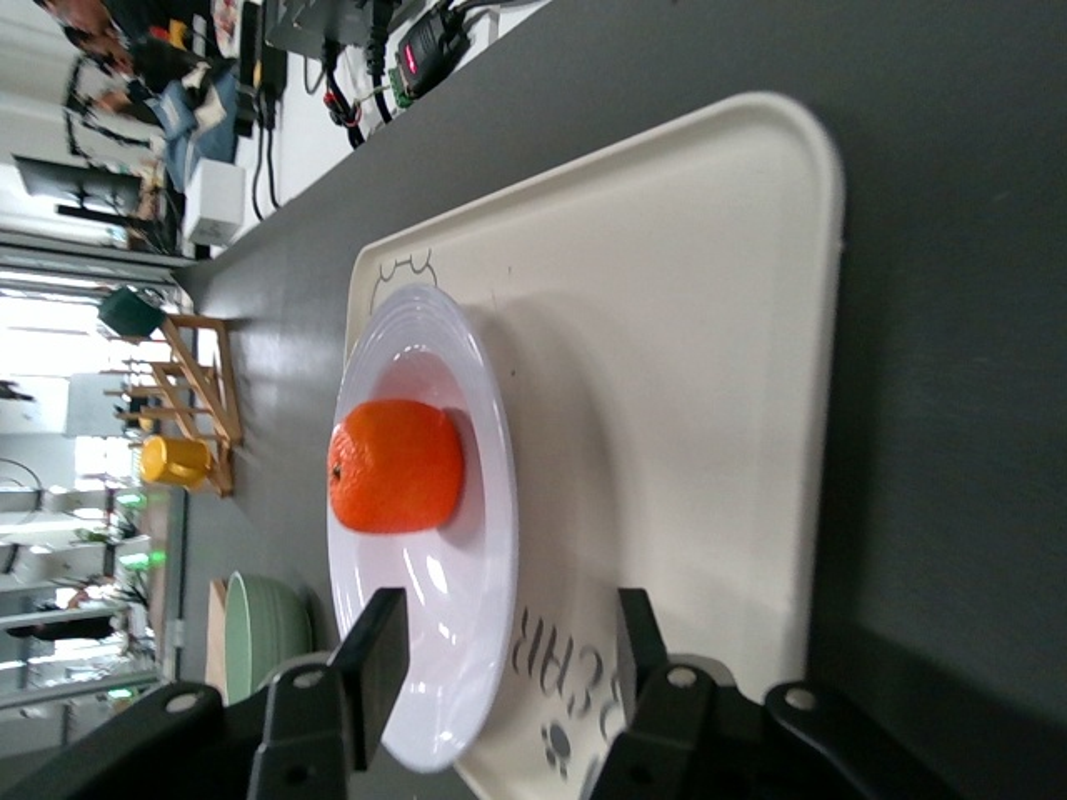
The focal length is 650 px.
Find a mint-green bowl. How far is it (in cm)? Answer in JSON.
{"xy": [269, 629], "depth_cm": 52.5}
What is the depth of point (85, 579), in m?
2.311
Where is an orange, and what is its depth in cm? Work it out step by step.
Pixel: (394, 465)
Opposite edges: (329, 466), (462, 466)
Size in the image = 462 − 329 = 133 px
Actual size ≈ 6.2 cm
Distance = focal length × actual size ÷ size in the image = 650 × 6.2 ÷ 133 = 30.3 cm
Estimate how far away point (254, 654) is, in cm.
51.0
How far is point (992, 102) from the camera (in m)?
0.140
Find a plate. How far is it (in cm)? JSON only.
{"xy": [420, 350], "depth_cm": 30.6}
